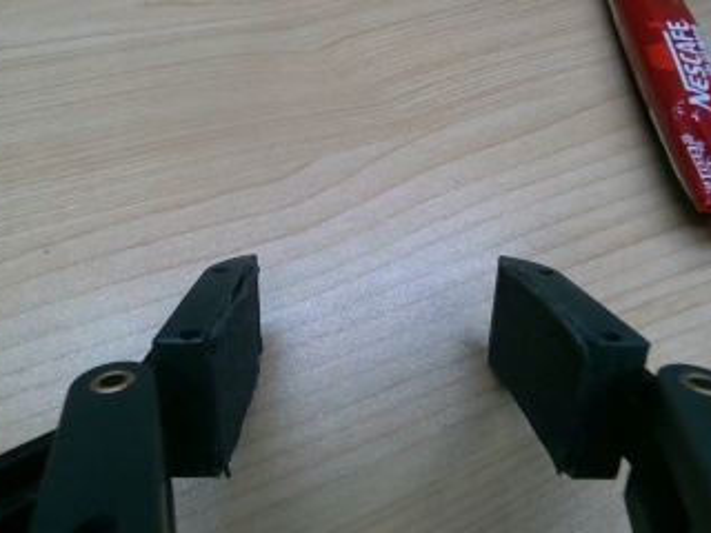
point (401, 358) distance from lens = 4.3 inches
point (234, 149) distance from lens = 5.5 inches
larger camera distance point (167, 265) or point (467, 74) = point (467, 74)
